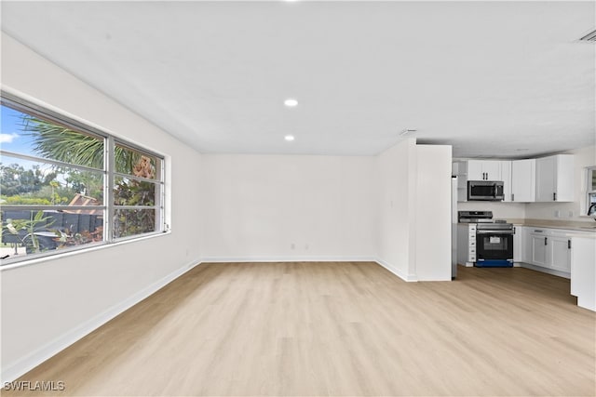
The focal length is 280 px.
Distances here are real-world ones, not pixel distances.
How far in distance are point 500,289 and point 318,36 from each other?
4724 mm

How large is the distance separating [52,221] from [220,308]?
1.99 m

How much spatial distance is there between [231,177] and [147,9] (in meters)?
4.92

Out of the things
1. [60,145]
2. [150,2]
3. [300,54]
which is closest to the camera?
[150,2]

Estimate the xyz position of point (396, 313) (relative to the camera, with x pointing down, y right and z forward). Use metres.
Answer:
(1.39, 1.18, 3.38)

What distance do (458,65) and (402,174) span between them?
287 centimetres

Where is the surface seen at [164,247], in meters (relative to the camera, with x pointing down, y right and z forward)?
(0.80, -2.15, 4.54)

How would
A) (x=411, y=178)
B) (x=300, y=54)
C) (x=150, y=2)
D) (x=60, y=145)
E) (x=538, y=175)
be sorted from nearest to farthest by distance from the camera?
(x=150, y=2) → (x=300, y=54) → (x=60, y=145) → (x=411, y=178) → (x=538, y=175)

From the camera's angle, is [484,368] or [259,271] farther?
[259,271]

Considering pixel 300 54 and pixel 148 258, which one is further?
pixel 148 258

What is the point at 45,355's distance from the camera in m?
2.30

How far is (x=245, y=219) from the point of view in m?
6.52

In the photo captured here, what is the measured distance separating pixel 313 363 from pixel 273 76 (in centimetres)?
248

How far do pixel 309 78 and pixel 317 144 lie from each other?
2.87m

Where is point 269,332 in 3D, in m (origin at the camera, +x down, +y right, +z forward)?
(1.37, -0.29, 2.88)

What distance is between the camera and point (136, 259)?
3.70 m

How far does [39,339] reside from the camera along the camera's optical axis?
226 cm

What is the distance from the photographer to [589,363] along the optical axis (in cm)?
235

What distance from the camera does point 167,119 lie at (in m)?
3.85

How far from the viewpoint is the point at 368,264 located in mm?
6176

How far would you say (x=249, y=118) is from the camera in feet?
12.4

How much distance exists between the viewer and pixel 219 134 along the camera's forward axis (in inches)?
184

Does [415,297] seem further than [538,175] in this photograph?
No
